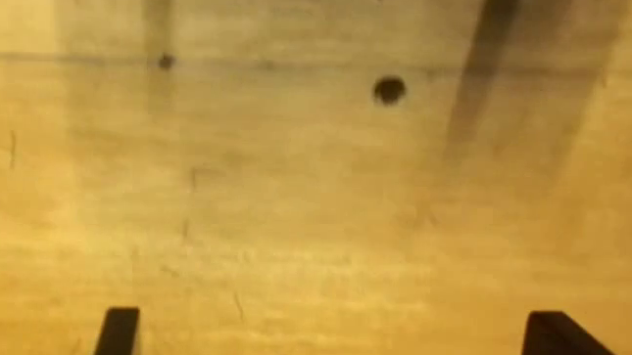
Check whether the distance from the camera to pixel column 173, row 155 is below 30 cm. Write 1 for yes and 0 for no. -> 1
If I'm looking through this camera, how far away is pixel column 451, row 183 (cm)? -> roughly 25.8 cm
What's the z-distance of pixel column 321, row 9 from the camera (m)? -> roughly 0.216 m
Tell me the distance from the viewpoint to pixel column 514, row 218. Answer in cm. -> roughly 26.9 cm
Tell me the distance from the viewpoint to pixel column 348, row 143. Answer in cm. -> roughly 24.6 cm
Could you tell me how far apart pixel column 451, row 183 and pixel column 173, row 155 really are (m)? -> roughly 0.096 m
